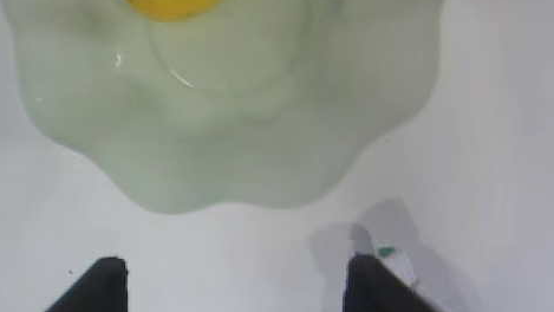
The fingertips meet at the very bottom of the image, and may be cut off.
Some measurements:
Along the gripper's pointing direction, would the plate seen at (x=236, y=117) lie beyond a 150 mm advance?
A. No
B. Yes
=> B
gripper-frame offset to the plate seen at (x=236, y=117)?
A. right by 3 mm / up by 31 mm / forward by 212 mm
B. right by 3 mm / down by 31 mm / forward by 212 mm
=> B
